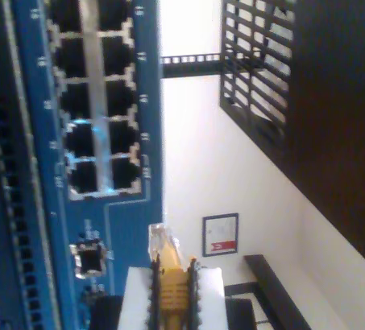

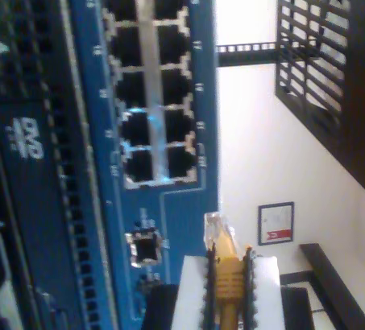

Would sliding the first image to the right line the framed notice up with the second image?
Yes
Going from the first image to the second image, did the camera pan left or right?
Left
